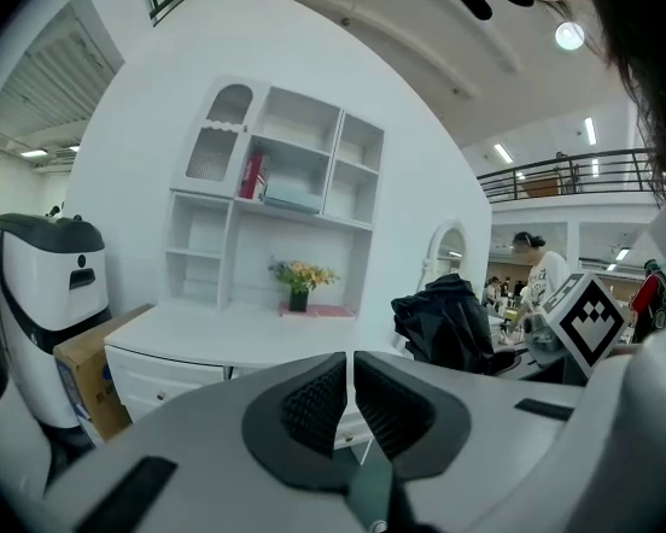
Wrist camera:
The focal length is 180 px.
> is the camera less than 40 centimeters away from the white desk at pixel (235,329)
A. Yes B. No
B. No
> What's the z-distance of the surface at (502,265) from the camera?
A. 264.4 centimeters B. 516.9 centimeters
B. 516.9 centimeters
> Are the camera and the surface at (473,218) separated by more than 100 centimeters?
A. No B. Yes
B. Yes
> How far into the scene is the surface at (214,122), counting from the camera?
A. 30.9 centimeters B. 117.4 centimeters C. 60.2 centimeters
C. 60.2 centimeters
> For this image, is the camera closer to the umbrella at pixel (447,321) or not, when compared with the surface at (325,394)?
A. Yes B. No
B. No
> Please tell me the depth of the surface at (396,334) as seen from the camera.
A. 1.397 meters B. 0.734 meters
A. 1.397 meters
